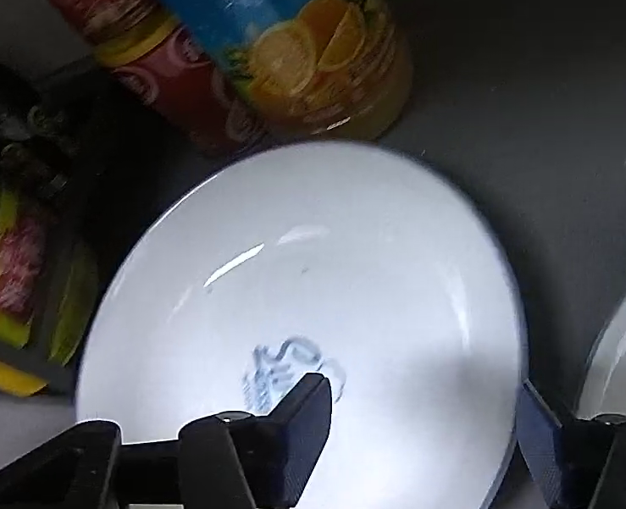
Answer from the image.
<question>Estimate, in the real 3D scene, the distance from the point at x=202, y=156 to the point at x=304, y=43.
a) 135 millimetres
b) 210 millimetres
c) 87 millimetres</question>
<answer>a) 135 millimetres</answer>
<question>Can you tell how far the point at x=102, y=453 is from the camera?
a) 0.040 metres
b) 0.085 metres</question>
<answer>b) 0.085 metres</answer>
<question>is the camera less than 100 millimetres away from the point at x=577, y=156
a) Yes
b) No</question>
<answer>b) No</answer>
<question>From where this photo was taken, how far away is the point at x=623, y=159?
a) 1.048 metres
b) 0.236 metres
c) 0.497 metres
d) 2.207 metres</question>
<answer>b) 0.236 metres</answer>
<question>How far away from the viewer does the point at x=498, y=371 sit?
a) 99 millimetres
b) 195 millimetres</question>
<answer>b) 195 millimetres</answer>
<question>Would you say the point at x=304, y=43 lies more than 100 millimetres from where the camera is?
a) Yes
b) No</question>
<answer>a) Yes</answer>
